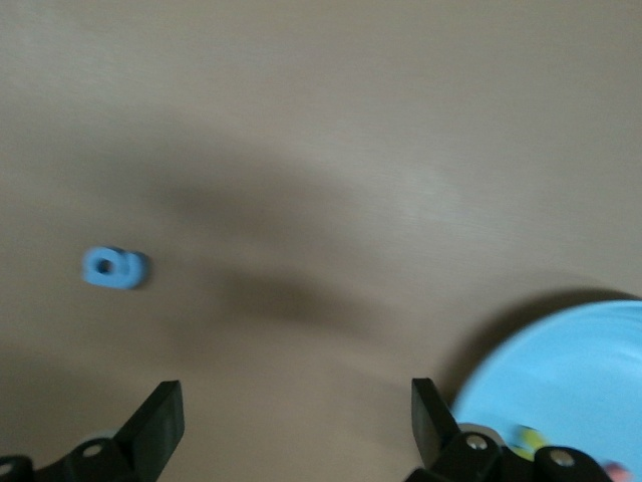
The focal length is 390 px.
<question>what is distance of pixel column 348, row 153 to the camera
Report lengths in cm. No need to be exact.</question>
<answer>Close to 23 cm.</answer>
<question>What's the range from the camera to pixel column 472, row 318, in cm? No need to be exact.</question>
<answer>Its depth is about 24 cm.</answer>
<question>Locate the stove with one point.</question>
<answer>I don't see the stove anywhere in the frame.</answer>
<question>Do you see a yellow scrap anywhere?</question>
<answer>yep</answer>
